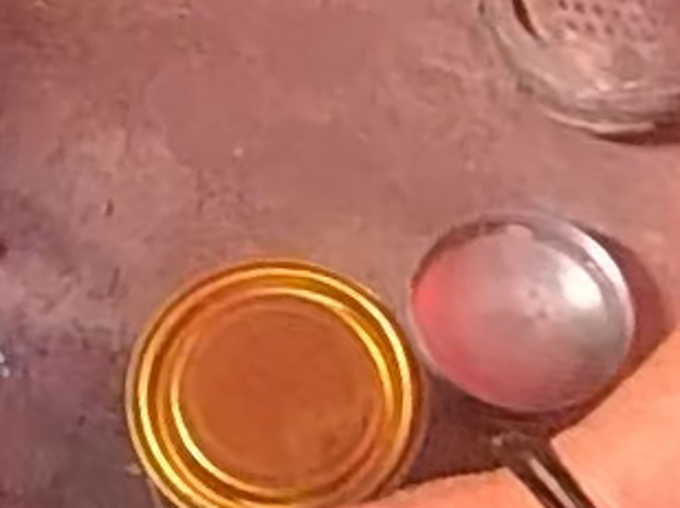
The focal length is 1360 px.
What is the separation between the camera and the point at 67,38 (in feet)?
1.728

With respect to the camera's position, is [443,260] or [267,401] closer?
[267,401]

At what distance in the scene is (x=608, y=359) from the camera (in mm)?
474

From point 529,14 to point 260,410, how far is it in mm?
233

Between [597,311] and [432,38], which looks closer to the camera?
[597,311]

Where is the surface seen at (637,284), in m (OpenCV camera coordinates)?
(0.100, 0.011, 0.480)

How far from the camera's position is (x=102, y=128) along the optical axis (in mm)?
512

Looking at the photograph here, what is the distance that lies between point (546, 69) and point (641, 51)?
3.4 centimetres

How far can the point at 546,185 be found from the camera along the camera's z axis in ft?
1.669

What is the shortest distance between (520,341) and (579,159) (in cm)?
8.1

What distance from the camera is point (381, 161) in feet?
1.667

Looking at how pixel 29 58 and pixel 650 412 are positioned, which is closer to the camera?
pixel 650 412

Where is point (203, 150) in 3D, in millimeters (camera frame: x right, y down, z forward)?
(-51, -39, 507)

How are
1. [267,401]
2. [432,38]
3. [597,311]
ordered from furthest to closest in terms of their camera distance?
[432,38], [597,311], [267,401]

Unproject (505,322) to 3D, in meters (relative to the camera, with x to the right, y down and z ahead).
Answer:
(0.056, 0.024, 0.479)

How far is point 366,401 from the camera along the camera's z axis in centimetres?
33.2

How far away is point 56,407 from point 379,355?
17.0 cm

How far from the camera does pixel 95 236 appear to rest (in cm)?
49.4

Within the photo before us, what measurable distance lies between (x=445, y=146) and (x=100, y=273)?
137 millimetres

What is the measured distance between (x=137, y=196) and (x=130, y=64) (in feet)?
0.186

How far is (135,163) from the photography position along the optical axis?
0.506 metres

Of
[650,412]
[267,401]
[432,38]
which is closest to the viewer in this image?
[650,412]

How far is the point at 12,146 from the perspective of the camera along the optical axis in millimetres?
507
